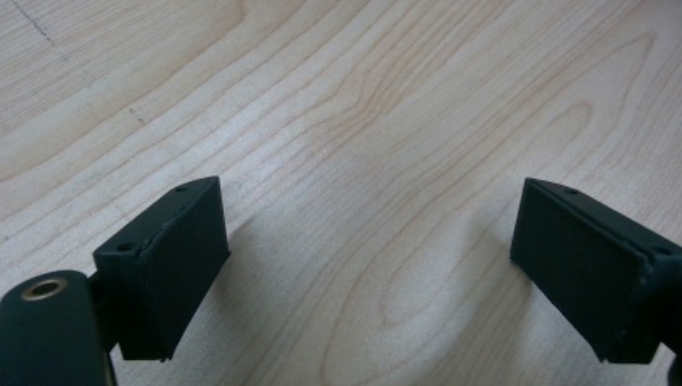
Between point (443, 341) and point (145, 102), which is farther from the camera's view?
point (145, 102)

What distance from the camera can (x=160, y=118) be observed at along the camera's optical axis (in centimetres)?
12.1

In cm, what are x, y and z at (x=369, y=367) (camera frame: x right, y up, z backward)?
(0.7, -4.4, -8.8)

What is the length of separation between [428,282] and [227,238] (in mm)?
59

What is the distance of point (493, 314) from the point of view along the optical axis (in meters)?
0.093

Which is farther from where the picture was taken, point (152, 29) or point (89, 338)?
point (152, 29)

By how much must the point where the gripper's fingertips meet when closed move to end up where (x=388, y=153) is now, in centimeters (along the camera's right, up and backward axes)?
(0.6, 1.5, -0.3)

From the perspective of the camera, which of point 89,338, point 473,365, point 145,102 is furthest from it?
point 145,102

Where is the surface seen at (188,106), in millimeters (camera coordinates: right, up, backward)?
(-54, 31, -123)

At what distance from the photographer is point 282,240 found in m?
0.102

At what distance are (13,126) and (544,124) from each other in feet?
0.602

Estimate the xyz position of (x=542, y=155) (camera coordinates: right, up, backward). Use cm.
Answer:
(6.6, 1.3, -11.4)

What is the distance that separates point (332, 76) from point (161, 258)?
0.090 meters

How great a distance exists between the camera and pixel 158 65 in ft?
0.431

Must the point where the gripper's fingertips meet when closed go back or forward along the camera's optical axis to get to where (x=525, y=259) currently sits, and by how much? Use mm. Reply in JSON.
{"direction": "back", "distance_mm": 20}

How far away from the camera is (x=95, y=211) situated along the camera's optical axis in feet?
0.348

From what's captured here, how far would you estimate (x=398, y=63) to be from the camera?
0.131 m

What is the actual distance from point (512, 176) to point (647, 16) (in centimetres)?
10.2

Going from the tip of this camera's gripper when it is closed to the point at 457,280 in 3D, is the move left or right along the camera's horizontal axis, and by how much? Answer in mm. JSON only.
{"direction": "right", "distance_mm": 23}

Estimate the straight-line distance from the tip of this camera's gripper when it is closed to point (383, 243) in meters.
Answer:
0.016

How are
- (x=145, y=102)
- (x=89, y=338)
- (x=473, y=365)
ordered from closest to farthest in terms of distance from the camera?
(x=89, y=338) → (x=473, y=365) → (x=145, y=102)

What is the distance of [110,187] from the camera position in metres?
0.110

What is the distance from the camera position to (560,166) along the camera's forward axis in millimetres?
112

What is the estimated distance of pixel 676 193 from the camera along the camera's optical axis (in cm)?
10.8

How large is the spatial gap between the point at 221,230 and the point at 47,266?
5.7 cm

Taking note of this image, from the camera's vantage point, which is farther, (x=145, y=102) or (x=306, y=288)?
(x=145, y=102)

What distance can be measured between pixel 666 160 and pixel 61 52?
0.221 meters
